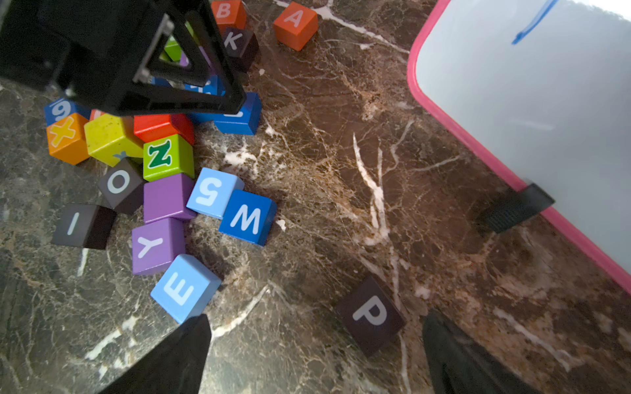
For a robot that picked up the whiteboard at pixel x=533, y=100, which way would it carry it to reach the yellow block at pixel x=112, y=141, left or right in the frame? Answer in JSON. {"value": "left"}
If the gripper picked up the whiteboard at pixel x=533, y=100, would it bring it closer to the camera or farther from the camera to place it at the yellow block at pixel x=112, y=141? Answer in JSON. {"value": "farther"}
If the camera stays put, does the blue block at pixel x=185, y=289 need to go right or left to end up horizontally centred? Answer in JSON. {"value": "right"}
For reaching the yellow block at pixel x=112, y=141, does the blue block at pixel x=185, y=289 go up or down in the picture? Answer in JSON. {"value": "up"}
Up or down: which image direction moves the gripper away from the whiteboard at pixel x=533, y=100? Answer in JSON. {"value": "down"}
